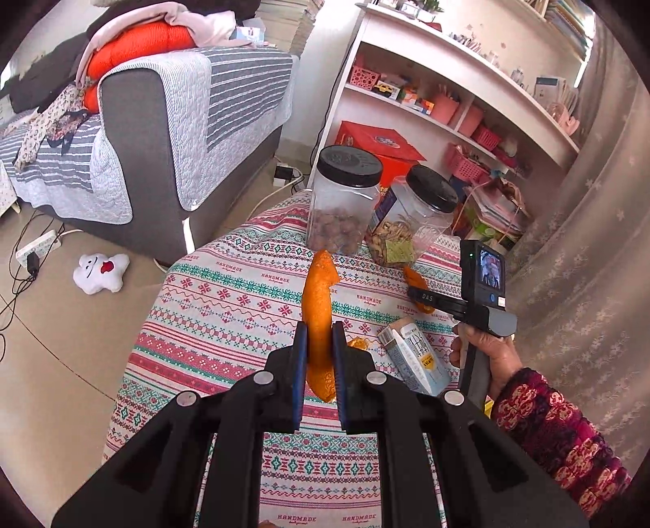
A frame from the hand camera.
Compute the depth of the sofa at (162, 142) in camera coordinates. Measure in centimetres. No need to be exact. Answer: 30 centimetres
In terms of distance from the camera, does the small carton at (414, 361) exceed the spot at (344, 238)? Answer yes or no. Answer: no
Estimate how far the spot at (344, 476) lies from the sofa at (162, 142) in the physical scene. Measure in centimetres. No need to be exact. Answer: 53 centimetres
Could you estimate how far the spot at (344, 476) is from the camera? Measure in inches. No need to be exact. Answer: 8 inches
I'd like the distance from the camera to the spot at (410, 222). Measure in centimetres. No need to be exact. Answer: 35 centimetres
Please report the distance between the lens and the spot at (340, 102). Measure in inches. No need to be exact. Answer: 37 inches
